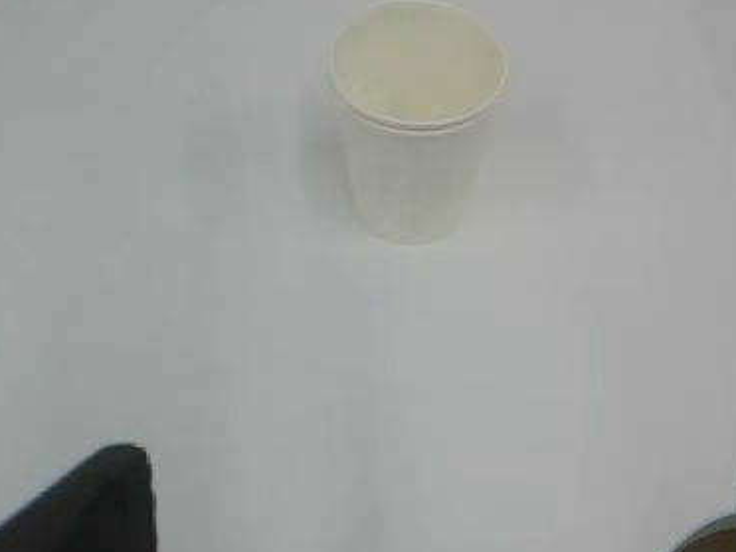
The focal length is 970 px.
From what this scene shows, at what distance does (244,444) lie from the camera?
384 mm

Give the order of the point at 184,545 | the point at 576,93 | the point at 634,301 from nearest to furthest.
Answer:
the point at 184,545
the point at 634,301
the point at 576,93

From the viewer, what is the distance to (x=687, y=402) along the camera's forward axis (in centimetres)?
39.1

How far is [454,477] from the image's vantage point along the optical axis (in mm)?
374

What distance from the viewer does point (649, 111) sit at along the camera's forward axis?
1.608 feet

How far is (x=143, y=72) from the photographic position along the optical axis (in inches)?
19.98

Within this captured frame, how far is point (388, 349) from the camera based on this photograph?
40.9 centimetres

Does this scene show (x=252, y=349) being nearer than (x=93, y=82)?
Yes

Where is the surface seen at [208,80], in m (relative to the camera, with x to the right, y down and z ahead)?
(-0.081, -0.100, 0.504)

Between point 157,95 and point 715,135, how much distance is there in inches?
11.08

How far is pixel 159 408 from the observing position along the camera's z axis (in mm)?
393

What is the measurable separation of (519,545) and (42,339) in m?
0.210

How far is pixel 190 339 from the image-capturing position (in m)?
0.412

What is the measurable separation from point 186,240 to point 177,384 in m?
0.074

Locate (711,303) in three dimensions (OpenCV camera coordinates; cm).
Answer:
(15.1, 1.2, 42.0)

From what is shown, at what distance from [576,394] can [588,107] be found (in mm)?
169

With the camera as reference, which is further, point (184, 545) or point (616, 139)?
point (616, 139)
